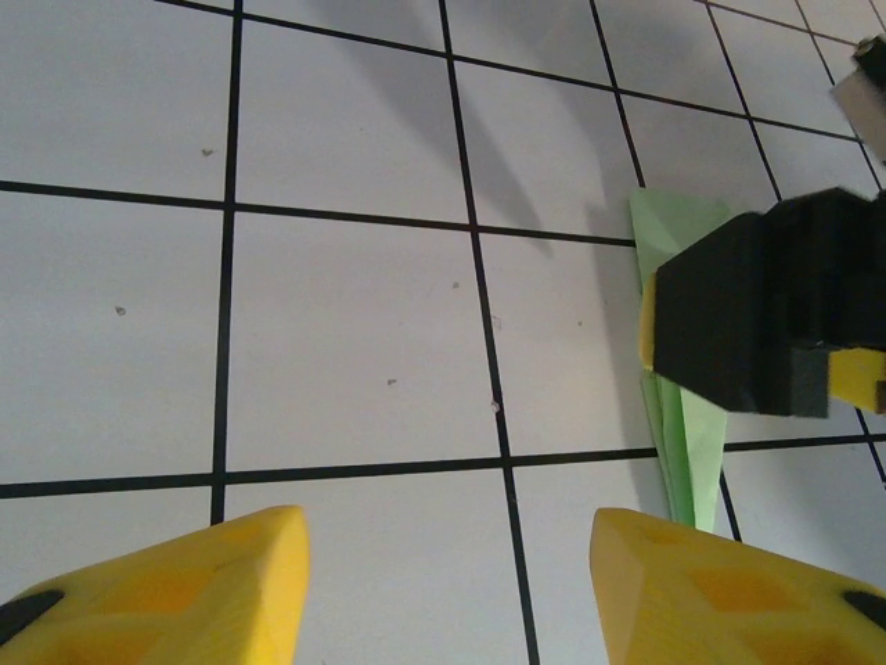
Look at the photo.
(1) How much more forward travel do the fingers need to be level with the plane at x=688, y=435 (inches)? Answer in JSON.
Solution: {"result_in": 4.8}
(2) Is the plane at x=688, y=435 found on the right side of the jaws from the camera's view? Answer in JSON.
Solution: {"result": true}
